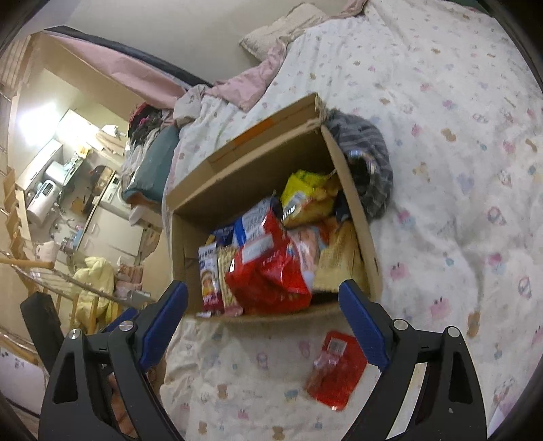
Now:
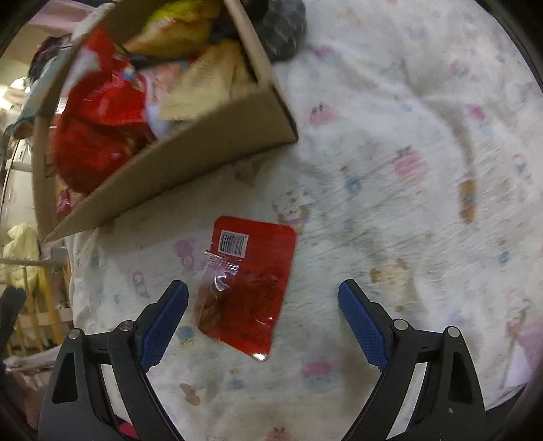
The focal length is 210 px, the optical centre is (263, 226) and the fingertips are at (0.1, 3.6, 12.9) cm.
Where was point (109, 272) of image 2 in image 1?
[231, 347]
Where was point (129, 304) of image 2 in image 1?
[248, 371]
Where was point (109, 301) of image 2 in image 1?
[226, 365]
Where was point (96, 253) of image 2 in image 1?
[220, 331]
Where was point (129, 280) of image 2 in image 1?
[253, 356]
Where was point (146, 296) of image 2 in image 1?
[266, 368]
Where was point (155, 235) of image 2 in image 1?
[282, 333]
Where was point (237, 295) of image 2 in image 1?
[334, 375]
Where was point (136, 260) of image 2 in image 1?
[263, 345]
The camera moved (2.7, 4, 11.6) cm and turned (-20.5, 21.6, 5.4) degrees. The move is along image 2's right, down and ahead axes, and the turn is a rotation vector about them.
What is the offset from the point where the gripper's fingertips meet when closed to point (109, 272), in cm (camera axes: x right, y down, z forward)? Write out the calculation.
Same point in image 1: (231, 347)
Lens distortion: too large to triangulate
Estimated depth ≈ 19.3 cm
Right of the camera ≈ -17.9 cm
Down from the camera ≈ 5.4 cm
From the fingertips = (right, down, depth) - fingertips = (-17.9, 5.4, 19.3) - (0.1, 3.6, 12.9) = (-18.0, 1.8, 6.4) cm
Between the fingers? no
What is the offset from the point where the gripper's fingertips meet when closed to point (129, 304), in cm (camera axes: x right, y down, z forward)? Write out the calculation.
Same point in image 1: (248, 371)
Lens distortion: too large to triangulate
Estimated depth ≈ 17.5 cm
Right of the camera ≈ -13.9 cm
Down from the camera ≈ 8.1 cm
From the fingertips = (right, down, depth) - fingertips = (-13.9, 8.1, 17.5) - (0.1, 3.6, 12.9) = (-14.0, 4.5, 4.6) cm
Between the fingers? no
